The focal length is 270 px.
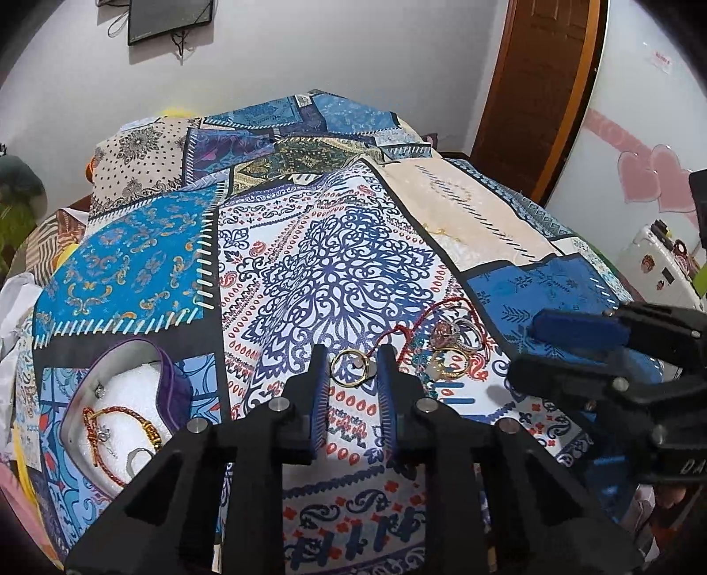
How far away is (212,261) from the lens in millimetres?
203

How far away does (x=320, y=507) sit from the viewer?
0.076m

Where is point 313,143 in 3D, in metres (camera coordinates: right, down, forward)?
(-0.071, -0.243, 0.422)

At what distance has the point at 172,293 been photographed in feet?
0.594

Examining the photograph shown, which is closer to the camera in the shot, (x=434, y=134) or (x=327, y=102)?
(x=327, y=102)

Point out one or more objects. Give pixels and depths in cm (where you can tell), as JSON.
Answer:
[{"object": "gold ring", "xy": [349, 368]}, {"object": "red cord", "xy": [421, 319]}, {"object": "patchwork bedspread", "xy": [345, 248], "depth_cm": 17.0}, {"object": "wooden door", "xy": [544, 89], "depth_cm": 105.5}, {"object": "purple-rimmed jewelry box", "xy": [126, 412]}]

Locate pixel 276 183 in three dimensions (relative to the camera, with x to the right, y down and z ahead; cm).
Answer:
(-8.6, -11.3, 27.8)

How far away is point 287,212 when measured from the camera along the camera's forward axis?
249 millimetres

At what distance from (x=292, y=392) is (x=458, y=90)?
2.180 m

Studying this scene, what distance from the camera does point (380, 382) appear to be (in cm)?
10.2

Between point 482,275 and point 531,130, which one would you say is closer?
point 482,275

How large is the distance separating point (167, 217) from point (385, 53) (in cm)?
158.1

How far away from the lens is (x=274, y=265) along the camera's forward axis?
205 mm

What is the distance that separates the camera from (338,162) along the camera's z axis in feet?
1.275

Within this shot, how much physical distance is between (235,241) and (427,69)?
1826mm

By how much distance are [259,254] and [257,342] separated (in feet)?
0.290

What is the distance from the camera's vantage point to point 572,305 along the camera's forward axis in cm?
15.1

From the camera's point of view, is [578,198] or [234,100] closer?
[578,198]
